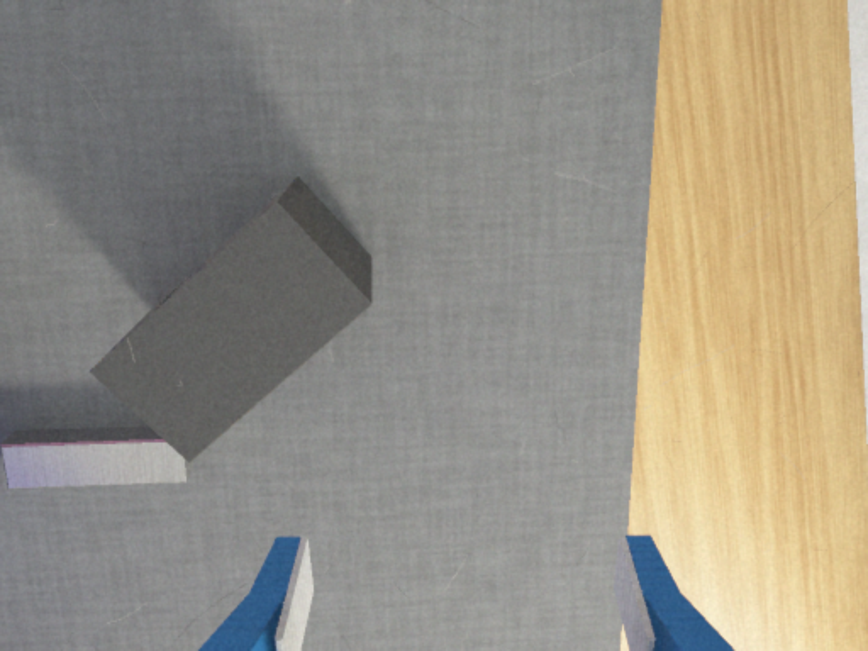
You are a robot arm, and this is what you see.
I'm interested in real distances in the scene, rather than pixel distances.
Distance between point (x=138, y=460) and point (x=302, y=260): 119 millimetres
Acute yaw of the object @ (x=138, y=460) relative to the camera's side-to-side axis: 0 degrees
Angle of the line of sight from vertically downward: 17 degrees
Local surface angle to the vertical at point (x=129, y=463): 90 degrees
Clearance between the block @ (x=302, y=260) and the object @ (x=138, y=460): 22 millimetres
